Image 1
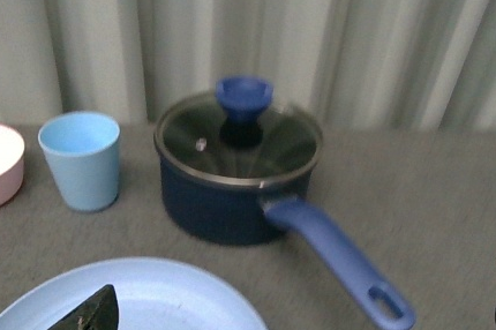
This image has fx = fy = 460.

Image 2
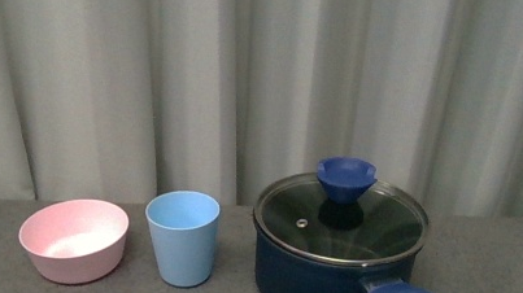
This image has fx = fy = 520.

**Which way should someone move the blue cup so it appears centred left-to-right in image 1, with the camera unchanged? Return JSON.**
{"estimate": "right"}

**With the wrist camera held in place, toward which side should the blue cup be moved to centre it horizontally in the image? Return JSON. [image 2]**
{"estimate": "right"}

